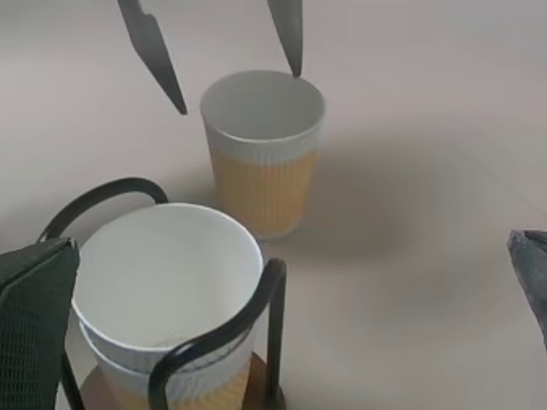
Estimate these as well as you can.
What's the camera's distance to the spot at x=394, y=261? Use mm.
375 millimetres.
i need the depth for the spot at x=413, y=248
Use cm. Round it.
Roughly 38 centimetres from the viewpoint.
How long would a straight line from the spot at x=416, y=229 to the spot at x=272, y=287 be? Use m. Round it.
Straight line: 0.21 metres.
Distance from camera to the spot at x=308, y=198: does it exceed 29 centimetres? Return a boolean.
true
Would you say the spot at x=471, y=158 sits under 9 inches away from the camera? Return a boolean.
false
